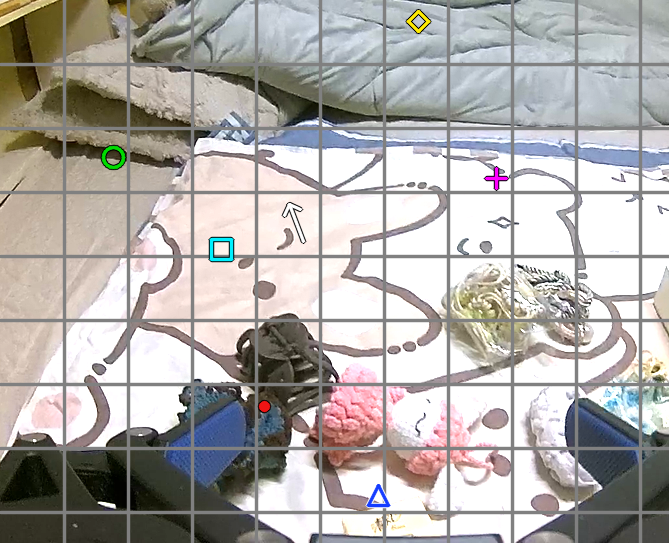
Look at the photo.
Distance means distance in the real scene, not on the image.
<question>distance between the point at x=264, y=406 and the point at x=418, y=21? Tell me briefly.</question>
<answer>Roughly 83.3 cm.</answer>
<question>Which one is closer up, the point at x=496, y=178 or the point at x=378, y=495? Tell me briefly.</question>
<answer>The closer one is the point at x=378, y=495.</answer>
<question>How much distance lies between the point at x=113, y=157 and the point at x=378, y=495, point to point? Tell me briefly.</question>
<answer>Somewhere around 71.3 cm.</answer>
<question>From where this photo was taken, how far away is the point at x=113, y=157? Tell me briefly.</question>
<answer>Estimated at 77.0 cm.</answer>
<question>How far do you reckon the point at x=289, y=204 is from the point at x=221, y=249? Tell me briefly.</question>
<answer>That's roughly 11.2 cm.</answer>
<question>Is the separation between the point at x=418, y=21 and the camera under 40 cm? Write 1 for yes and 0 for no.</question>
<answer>0</answer>
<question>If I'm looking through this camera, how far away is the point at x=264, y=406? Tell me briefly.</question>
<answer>I'd estimate 33.1 cm.</answer>
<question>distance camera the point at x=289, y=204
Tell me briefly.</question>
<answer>Somewhere near 61.1 cm.</answer>
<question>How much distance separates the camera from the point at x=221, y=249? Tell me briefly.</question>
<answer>Roughly 55.0 cm.</answer>
